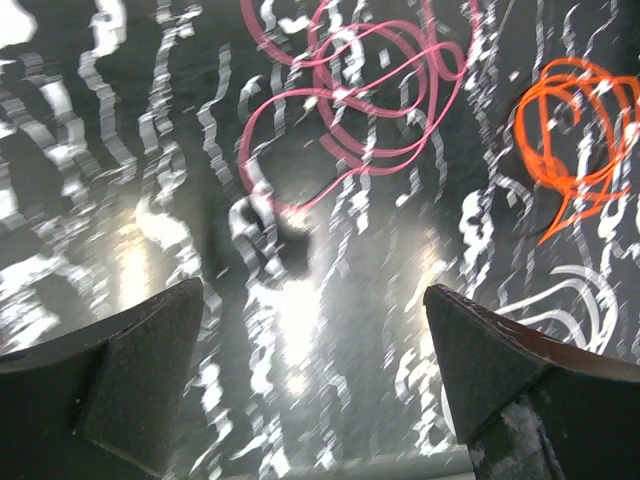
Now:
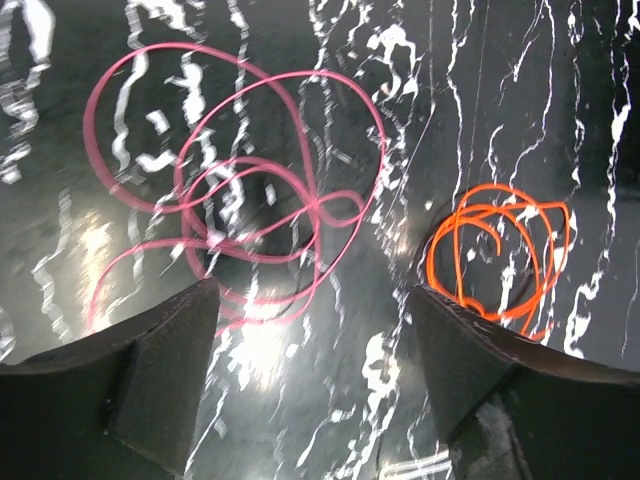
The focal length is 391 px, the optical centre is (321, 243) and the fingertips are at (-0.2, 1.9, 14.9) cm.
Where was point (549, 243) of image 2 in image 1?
[621, 118]
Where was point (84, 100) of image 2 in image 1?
out of view
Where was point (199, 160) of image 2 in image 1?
[327, 25]
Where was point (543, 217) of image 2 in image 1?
[615, 93]
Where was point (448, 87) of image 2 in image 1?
out of view
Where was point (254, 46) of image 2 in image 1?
out of view
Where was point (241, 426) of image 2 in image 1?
[360, 268]
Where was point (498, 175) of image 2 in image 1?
[575, 50]
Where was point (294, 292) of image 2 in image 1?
[404, 146]
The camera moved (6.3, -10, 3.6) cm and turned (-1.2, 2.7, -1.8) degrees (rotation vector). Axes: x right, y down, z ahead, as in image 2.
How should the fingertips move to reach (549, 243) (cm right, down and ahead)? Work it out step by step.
Match in image 1: (621, 118)
Lens distortion: small
With the camera's turn undone = (621, 118) rotated by (1.2, -2.7, 1.8) degrees = (598, 122)
Disparity in y = 122 - 243 = -121 px
Pixels from centre = 122 - 243 = -121 px
Depth = (focal length * move down - pixels from centre * move ahead) / disparity = (391 * (-10) - (-121) * 3.6) / (-121) = (-3910 - (-435.6)) / (-121) = -3474.4 / (-121) = 28.7 cm
Right of the camera: about 16.9 cm
Down from the camera: about 0.0 cm
From the fingertips = (right, down, depth) - fingertips = (16.9, 0.0, 28.7) - (-0.2, 1.9, 14.9) = (17.1, -1.9, 13.8) cm
Is that point where the fingertips would close? no
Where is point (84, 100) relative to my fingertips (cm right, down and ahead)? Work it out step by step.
Match in image 1: out of view, so can't triangulate
Depth: about 19.0 cm
Right of the camera: about -11.7 cm
Down from the camera: about -7.1 cm
From the fingertips = (right, down, depth) - fingertips = (-11.7, -7.1, 19.0) - (-0.2, 1.9, 14.9) = (-11.5, -9.0, 4.1) cm
Is that point where the fingertips would close? no
